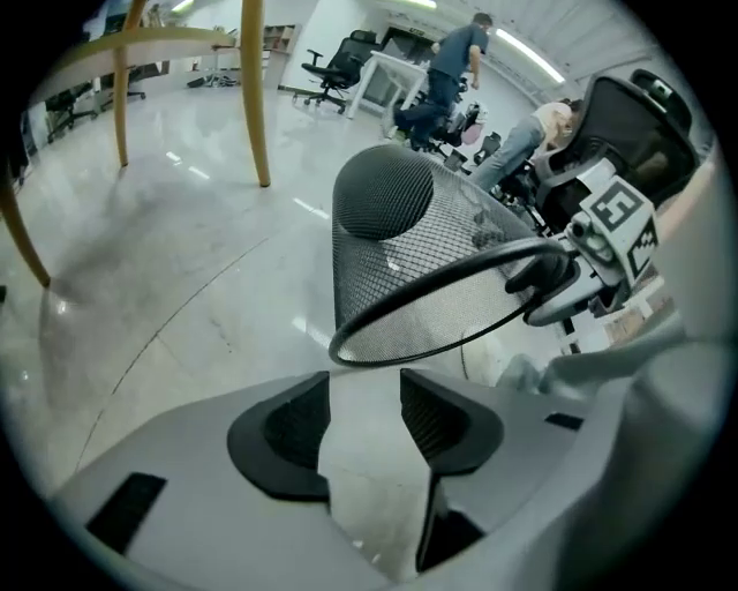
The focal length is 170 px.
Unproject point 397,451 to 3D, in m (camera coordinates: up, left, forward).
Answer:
(-0.221, -0.041, 0.188)

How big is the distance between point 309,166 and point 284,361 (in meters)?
0.527

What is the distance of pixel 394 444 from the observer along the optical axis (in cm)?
19.2

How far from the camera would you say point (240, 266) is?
0.223m

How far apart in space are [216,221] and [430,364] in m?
0.450

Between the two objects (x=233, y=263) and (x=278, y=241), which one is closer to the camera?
(x=233, y=263)

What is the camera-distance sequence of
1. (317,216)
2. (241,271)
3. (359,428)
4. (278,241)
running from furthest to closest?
(317,216) → (278,241) → (241,271) → (359,428)

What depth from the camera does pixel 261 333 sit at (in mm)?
196

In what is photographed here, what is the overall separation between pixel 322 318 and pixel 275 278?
91mm

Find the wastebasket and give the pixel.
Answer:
[428,254]

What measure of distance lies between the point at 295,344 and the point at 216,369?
102 millimetres

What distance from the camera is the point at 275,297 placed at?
0.741 feet

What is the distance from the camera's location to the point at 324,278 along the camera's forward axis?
0.276 metres

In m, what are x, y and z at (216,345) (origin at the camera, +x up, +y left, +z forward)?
(-0.064, 0.180, 0.164)

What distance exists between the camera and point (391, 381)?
237mm

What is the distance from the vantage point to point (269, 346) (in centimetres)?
19.3

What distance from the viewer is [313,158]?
47.7 cm

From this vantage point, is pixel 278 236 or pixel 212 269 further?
pixel 278 236
